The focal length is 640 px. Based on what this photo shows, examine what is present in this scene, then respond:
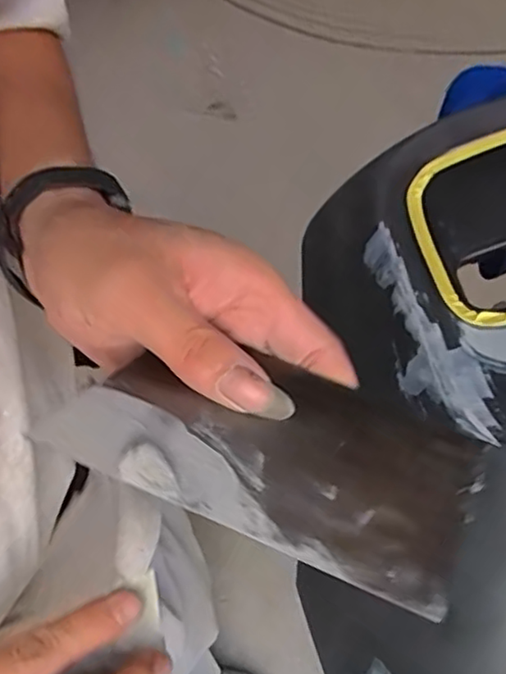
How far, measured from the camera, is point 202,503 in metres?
0.202

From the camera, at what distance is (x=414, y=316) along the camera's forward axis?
38.8 cm

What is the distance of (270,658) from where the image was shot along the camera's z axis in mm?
1207

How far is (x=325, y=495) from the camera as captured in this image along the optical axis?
211mm

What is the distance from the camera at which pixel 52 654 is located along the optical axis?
0.221 meters

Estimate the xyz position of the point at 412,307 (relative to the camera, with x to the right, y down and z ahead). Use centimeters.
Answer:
(9.7, -1.4, 39.3)

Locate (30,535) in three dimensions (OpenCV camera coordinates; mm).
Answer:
(-107, 97, 298)

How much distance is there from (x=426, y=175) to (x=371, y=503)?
31.8cm

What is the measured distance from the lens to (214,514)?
20.1 cm

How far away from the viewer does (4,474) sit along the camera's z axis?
0.936 ft

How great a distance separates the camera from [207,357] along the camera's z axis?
0.736 feet

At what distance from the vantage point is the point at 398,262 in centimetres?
41.9

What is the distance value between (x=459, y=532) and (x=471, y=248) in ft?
0.916

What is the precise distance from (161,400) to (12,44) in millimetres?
223

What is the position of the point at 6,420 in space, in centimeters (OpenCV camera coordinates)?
(-11.1, 4.0, 29.1)

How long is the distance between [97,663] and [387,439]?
0.489 ft
